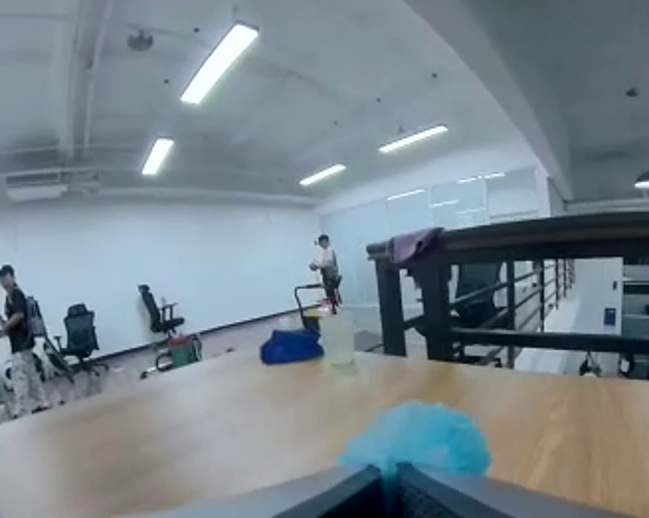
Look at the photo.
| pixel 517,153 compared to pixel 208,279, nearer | Pixel 517,153. |
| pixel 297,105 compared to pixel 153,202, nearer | Pixel 297,105. |
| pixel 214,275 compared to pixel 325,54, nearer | Pixel 325,54. |
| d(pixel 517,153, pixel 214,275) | 6.51 m. |
